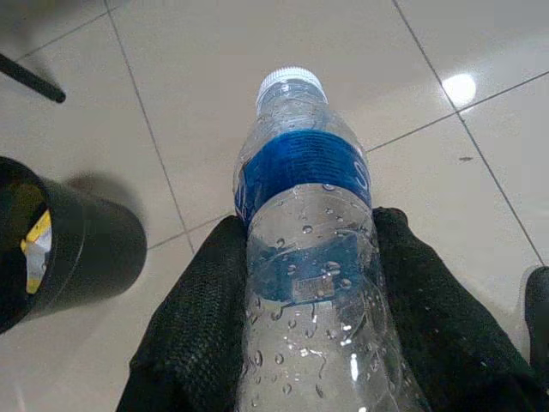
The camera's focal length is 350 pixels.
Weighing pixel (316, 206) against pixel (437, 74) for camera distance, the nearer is pixel (316, 206).
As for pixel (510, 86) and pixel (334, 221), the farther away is pixel (510, 86).
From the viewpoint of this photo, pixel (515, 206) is 56.8 centimeters away.
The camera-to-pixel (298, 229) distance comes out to 7.9 centimeters.
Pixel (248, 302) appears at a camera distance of 7.7 centimeters.
